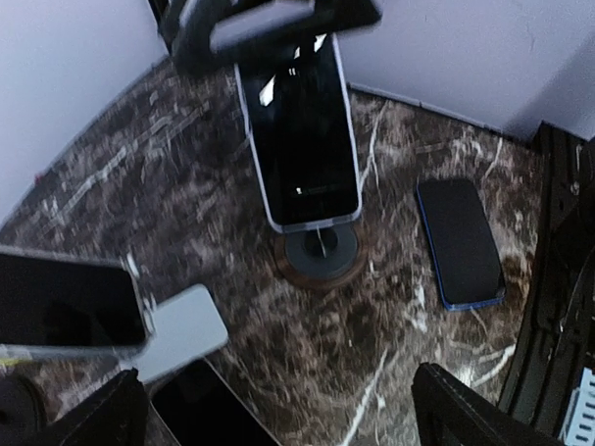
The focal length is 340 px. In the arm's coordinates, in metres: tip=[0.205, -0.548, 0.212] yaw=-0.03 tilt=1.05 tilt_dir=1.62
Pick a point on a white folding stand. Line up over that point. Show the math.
White folding stand: pixel (190, 330)
Spot straight below the gripper: (312, 411)
Offset right in the picture ≈ -0.111 m
Offset up in the picture ≈ 0.076 m
Picture right, in the arm's axes = (cos(yaw), sin(yaw)) = (cos(-0.03), sin(-0.03)) = (1.000, -0.030)
Picture up, in the arm's axes = (-sin(yaw), cos(yaw)) = (0.030, 1.000)
Move = offset right × picture right + offset up × picture up = -0.111 × (1.000, -0.030) + 0.076 × (0.030, 1.000) = (-0.109, 0.079) m
Goal = tip + move = (0.205, -0.548) + (-0.109, 0.079) = (0.096, -0.469) m
Length of the move = √((-0.109)² + 0.079²) = 0.135 m
Lined up before moving (within 0.02 m)? 0.135 ≥ 0.02, so no
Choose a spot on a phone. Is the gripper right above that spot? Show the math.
Phone: pixel (295, 100)
Spot straight below the gripper: (312, 411)
Offset right in the picture ≈ 0.009 m, after correcting for the viewing angle (in raw pixels, the point is left of the landing spot)
Offset up in the picture ≈ 0.189 m
Picture right, in the arm's axes = (cos(yaw), sin(yaw)) = (cos(-0.03), sin(-0.03)) = (1.000, -0.030)
Picture up, in the arm's axes = (-sin(yaw), cos(yaw)) = (0.030, 1.000)
Move = offset right × picture right + offset up × picture up = 0.009 × (1.000, -0.030) + 0.189 × (0.030, 1.000) = (0.015, 0.189) m
Goal = tip + move = (0.205, -0.548) + (0.015, 0.189) = (0.220, -0.359) m
Length of the move = √(0.015² + 0.189²) = 0.190 m
Lined up (within 0.02 m)? 0.190 ≥ 0.02, so no
